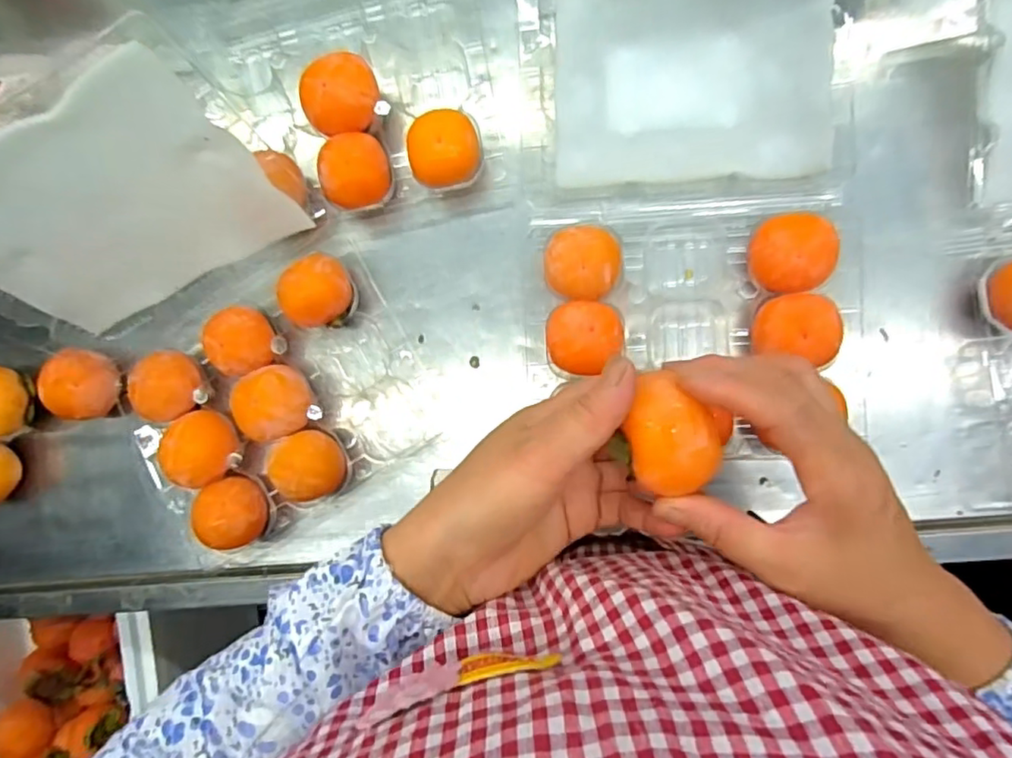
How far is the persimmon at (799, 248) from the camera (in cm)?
40.2
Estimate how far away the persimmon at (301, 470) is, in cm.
44.2
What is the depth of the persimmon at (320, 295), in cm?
45.1
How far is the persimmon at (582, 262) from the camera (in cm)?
42.2
